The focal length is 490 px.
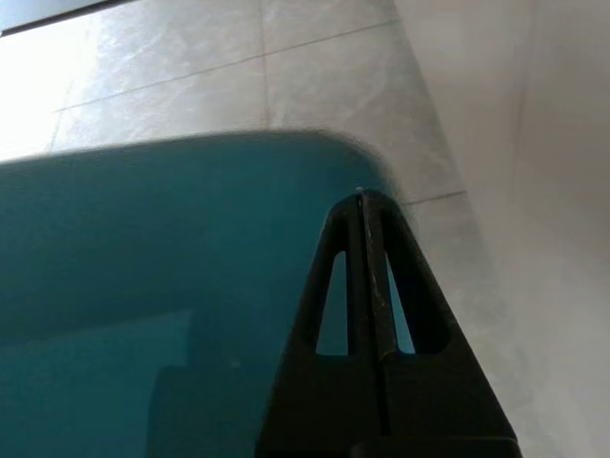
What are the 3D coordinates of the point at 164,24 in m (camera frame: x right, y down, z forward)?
(-0.430, -0.628, 1.503)

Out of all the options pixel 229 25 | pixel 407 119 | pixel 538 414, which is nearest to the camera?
pixel 538 414

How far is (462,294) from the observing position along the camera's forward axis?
31.37 inches

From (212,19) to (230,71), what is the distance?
26.1cm

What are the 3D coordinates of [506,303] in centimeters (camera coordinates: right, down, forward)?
(32.1, 11.9, 76.6)

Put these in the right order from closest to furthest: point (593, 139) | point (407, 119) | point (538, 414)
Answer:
1. point (593, 139)
2. point (538, 414)
3. point (407, 119)

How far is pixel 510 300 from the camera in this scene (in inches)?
29.47

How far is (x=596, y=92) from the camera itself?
33.5 cm

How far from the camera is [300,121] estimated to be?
1132 mm

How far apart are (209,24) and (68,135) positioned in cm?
51.5

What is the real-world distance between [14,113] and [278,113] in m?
0.83

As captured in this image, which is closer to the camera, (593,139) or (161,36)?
(593,139)

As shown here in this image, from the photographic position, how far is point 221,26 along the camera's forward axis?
142.4 cm

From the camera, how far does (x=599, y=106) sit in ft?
1.10

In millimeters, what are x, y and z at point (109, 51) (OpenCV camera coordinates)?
(-596, -541, 1496)

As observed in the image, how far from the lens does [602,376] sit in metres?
0.44

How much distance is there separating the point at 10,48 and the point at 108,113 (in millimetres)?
611

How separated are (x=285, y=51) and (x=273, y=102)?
0.635ft

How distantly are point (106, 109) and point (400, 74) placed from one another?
79.7 centimetres

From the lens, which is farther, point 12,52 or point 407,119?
point 12,52

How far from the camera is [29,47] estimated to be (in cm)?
161.2

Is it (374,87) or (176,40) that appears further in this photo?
(176,40)

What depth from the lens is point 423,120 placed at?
1.04 metres
